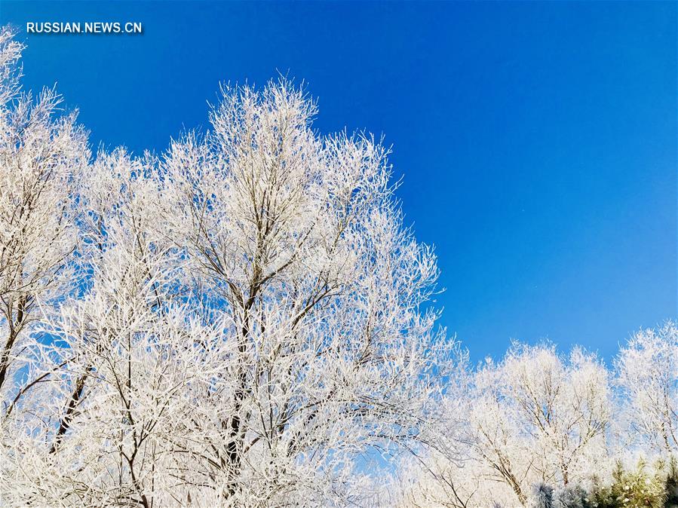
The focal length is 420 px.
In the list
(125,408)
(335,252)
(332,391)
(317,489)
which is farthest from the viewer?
(335,252)

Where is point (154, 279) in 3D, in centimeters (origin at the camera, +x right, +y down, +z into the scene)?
(-148, 20, 340)

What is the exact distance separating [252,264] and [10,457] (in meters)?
3.79

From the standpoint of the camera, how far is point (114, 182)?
329 inches

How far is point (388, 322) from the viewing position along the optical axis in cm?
660

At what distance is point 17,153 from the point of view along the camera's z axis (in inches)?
262

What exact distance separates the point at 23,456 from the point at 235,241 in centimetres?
392

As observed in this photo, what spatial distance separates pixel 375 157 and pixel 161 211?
3706mm

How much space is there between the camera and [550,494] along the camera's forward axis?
855 cm

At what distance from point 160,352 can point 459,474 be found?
40.9 feet

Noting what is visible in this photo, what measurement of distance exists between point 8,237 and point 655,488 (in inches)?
418

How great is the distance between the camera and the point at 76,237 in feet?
25.5

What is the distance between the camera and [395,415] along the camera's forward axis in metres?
6.19

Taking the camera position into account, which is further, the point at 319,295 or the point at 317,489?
the point at 319,295

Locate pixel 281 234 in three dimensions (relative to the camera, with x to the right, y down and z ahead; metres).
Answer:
(-0.93, -0.31, 6.88)

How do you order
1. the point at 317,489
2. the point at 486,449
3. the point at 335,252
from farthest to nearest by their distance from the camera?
the point at 486,449 → the point at 335,252 → the point at 317,489

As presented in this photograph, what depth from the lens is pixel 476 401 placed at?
1420 centimetres

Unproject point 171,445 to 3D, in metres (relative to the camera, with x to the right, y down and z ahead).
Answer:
(-1.83, 2.10, 4.62)

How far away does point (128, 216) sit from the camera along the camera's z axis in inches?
287

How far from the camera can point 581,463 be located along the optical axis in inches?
566

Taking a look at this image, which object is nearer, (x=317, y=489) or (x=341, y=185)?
(x=317, y=489)

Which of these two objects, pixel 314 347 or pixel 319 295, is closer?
pixel 314 347

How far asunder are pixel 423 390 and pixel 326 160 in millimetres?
4085
